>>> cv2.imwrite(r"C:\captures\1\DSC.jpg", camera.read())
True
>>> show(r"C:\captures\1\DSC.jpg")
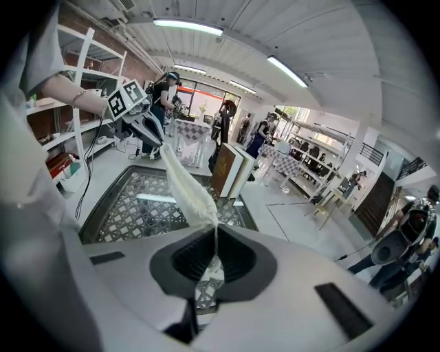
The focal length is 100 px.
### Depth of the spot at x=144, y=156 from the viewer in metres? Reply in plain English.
I'd say 1.77 metres.

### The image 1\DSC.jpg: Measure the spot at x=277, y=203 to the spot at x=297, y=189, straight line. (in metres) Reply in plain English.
approx 1.54 metres

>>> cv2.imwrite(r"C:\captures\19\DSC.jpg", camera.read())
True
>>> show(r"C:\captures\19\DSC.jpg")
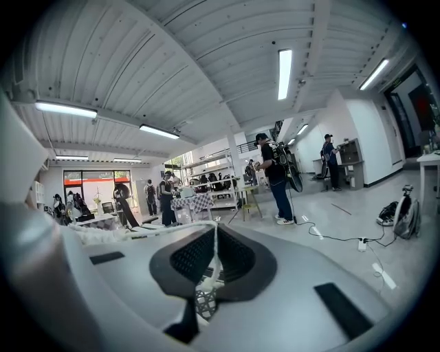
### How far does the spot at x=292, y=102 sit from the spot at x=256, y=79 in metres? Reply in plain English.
1.69 metres

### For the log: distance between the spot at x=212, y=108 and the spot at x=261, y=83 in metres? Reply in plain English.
The distance is about 1.32 metres.

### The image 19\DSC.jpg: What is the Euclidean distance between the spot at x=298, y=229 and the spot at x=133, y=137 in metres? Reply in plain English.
Around 4.81 metres.

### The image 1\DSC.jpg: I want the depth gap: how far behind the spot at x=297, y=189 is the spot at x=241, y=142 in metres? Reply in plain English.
Depth difference is 2.88 metres.

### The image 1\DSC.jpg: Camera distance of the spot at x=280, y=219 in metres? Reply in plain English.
1.44 metres or so.

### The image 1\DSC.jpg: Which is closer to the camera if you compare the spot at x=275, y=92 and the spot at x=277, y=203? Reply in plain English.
The spot at x=277, y=203.

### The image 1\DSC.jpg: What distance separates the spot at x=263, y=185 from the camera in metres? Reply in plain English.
Estimated at 2.23 metres.

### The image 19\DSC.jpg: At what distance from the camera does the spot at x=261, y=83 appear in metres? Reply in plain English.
Estimated at 1.79 metres.

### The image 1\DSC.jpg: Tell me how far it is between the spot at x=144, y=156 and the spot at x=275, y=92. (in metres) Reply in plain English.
5.21 metres

